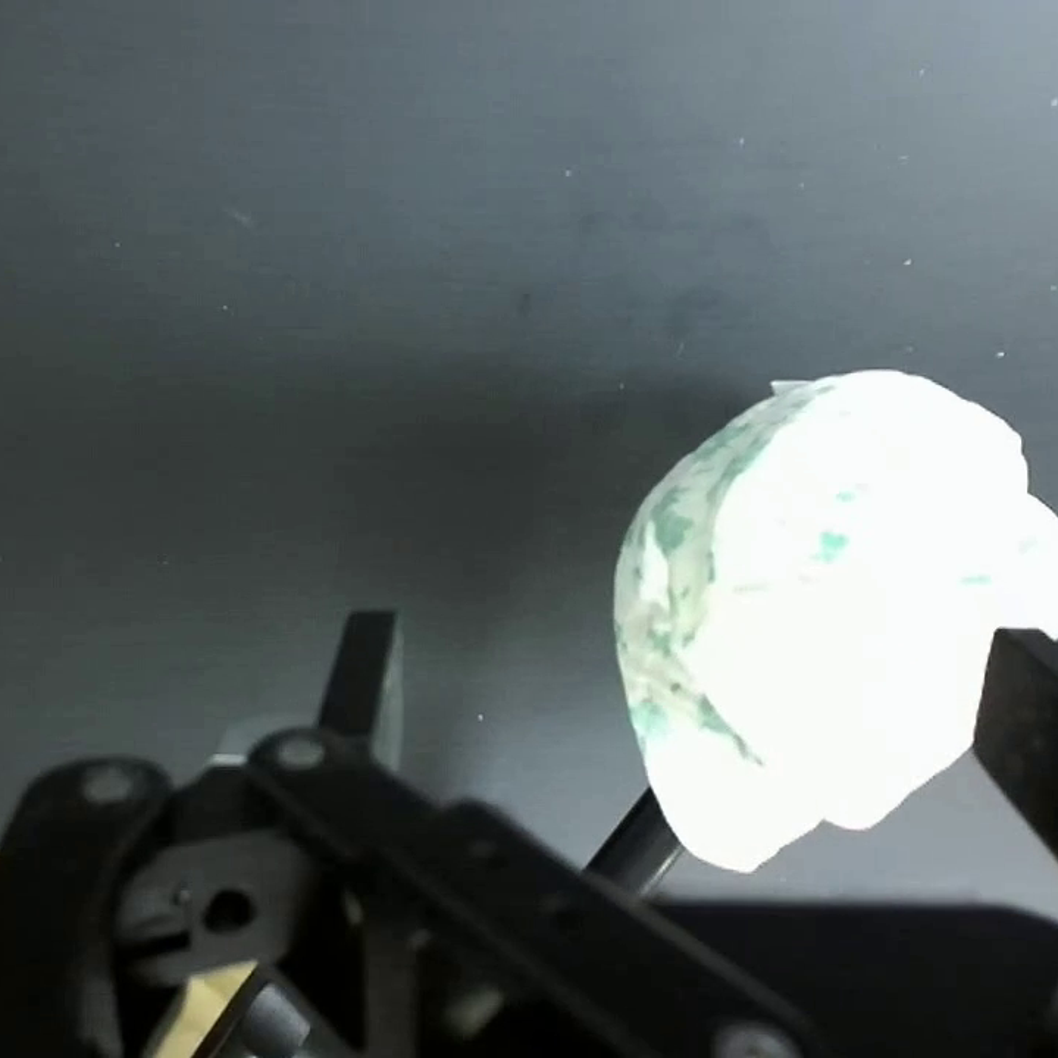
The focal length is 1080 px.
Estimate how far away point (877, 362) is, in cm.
43.7
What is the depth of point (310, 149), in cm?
41.2
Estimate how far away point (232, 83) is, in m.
0.403
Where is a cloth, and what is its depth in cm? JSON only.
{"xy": [860, 604], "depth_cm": 25.2}
